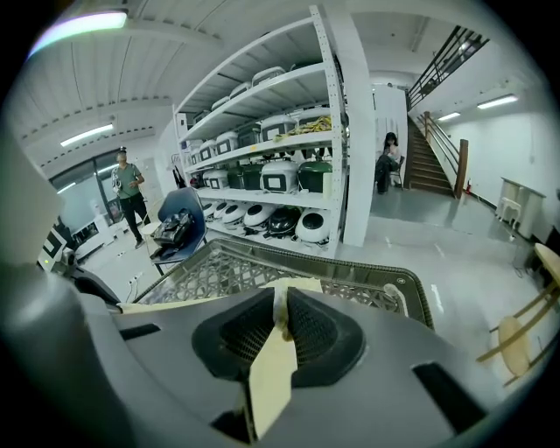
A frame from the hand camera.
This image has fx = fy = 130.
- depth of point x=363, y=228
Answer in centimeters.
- About 119.0 centimeters.
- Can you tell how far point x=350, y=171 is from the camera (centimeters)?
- 102.8 centimeters.
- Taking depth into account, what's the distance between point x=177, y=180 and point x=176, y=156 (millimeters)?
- It comes to 902 millimeters.
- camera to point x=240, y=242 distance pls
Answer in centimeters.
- It's roughly 43.2 centimeters from the lens.
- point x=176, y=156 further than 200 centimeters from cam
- Yes.
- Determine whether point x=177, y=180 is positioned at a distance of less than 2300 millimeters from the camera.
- No.
